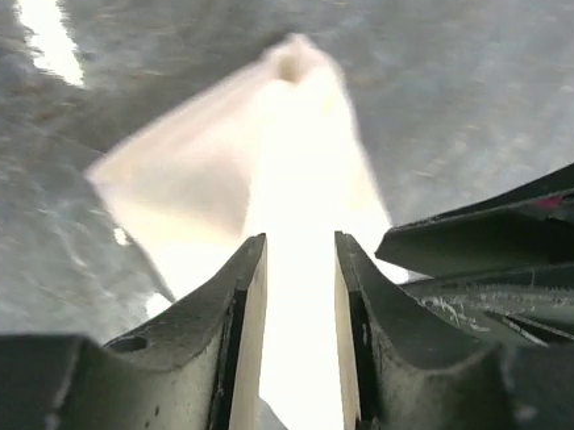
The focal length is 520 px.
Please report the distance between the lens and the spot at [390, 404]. 67 millimeters.
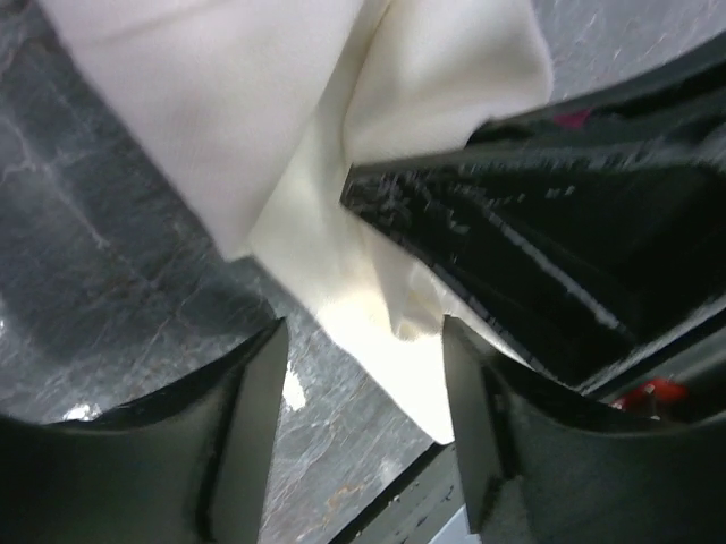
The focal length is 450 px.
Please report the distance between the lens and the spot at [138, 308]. 118 millimeters.
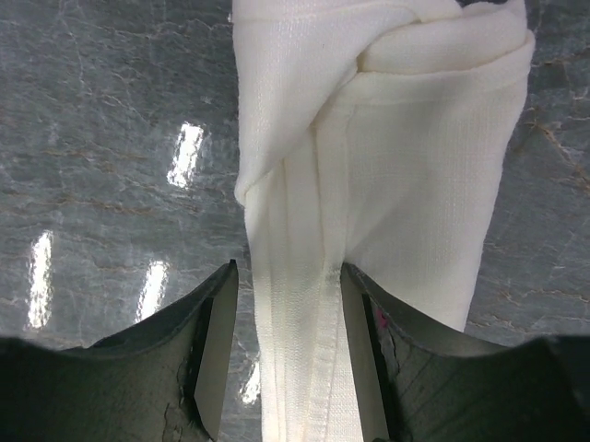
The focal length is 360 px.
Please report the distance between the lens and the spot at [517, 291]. 155 millimeters.
